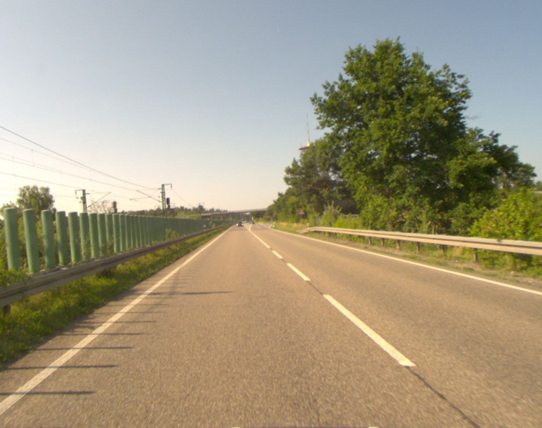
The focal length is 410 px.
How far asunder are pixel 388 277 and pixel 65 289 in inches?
309

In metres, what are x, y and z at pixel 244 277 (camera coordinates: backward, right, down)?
(-11.67, -0.83, 1.85)

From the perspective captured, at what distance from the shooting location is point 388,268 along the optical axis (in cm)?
1283

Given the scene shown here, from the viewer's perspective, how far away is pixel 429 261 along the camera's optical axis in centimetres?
1456

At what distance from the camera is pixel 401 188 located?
22.1 m

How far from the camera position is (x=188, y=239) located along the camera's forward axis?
89.6 ft

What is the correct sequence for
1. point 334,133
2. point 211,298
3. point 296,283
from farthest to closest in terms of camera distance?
1. point 334,133
2. point 296,283
3. point 211,298

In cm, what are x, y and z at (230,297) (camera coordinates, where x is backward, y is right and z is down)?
(-868, -93, 180)

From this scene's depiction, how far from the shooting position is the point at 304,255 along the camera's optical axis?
59.1 feet

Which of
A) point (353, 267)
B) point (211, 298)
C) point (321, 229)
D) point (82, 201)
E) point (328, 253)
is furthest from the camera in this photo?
point (82, 201)

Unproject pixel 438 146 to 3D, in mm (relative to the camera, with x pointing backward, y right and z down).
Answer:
(-21196, 8172, -3337)

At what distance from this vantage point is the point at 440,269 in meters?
12.6

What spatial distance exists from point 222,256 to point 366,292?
35.0 ft

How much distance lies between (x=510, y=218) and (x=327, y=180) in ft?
113

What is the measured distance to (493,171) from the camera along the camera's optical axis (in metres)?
23.1

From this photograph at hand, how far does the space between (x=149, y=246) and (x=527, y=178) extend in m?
87.3

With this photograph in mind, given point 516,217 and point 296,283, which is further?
point 516,217

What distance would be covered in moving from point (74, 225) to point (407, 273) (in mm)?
8877

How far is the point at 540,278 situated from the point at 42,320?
1066cm

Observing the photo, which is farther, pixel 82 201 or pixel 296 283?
pixel 82 201

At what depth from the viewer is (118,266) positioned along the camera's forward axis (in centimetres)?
1140

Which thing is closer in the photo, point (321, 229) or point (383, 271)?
point (383, 271)

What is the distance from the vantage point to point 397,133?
845 inches
